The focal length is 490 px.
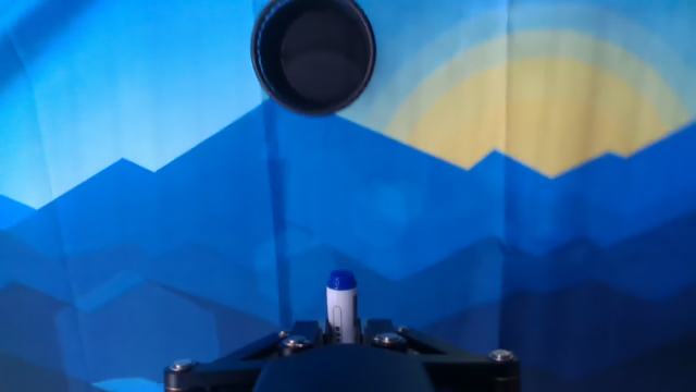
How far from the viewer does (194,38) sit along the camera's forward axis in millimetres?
442

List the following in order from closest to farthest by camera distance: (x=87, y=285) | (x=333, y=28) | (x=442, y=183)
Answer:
1. (x=333, y=28)
2. (x=442, y=183)
3. (x=87, y=285)

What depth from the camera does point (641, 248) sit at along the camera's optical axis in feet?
1.539

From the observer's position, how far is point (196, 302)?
0.495 meters

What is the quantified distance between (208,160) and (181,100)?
59mm

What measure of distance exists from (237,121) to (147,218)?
13.2 centimetres

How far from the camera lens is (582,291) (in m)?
0.480

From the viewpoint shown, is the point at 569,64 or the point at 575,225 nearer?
the point at 569,64

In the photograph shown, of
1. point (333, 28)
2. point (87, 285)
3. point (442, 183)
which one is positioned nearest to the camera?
point (333, 28)

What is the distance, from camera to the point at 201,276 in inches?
19.27

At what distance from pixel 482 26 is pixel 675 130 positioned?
200 millimetres

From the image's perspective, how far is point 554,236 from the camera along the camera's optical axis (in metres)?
0.470

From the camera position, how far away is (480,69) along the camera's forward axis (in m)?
0.439

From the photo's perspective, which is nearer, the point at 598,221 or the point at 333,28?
the point at 333,28

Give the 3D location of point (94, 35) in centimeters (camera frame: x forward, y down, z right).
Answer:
(44.4, -14.0, -23.1)

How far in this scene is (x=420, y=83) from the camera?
0.444 m

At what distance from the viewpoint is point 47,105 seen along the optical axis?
18.07 inches

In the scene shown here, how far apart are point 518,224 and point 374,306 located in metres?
0.160

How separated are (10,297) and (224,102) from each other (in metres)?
0.304

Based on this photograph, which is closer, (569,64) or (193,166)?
(569,64)

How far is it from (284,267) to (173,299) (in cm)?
11.8

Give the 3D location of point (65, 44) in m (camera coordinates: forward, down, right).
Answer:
(0.446, -0.133, -0.258)

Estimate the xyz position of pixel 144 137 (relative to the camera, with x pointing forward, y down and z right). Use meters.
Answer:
(0.463, -0.050, -0.194)
